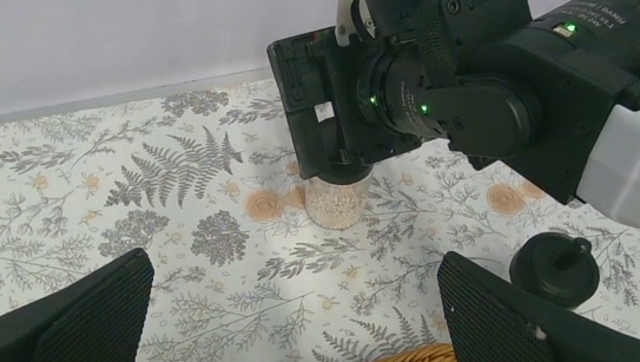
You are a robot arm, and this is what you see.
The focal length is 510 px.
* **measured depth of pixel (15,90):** 59 centimetres
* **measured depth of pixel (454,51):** 23 centimetres
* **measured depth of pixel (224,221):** 53 centimetres
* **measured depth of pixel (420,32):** 24 centimetres
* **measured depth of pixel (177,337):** 46 centimetres
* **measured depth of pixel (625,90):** 18 centimetres
